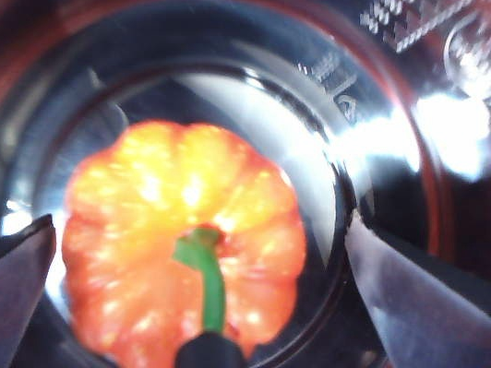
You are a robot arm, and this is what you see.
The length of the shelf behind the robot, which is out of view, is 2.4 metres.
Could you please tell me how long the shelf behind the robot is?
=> The shelf behind the robot is 2.4 metres long.
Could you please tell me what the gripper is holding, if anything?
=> The gripper's jaws are open and do not appear to be holding anything.
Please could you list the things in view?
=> Orange pumpkin-shaped object, clear round container, gripper jaws
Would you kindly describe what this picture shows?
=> A close view from above shows a shiny orange, pumpkin-shaped object with a green stem inside a clear round container, with the gripper's jaws on either side.
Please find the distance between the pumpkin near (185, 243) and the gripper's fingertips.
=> 1.3 inches.
